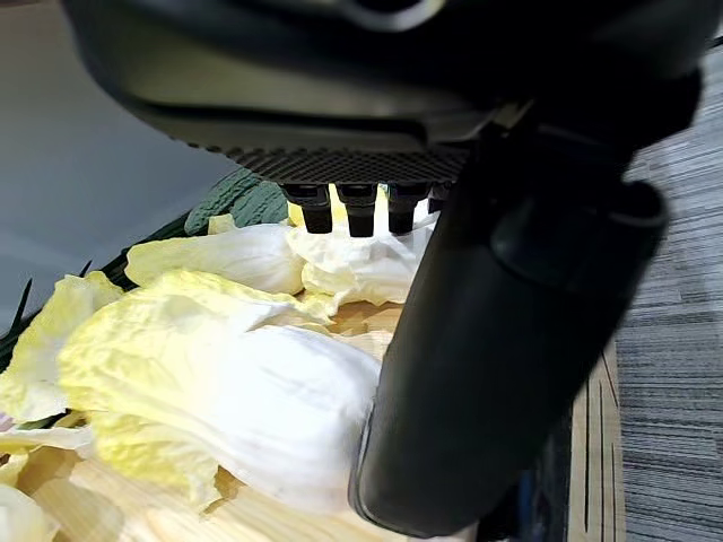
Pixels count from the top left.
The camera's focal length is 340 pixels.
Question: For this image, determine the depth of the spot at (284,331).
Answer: roughly 15.2 centimetres

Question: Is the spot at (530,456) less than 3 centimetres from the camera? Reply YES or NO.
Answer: NO

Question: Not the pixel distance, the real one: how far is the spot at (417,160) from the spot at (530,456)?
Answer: roughly 6.0 centimetres

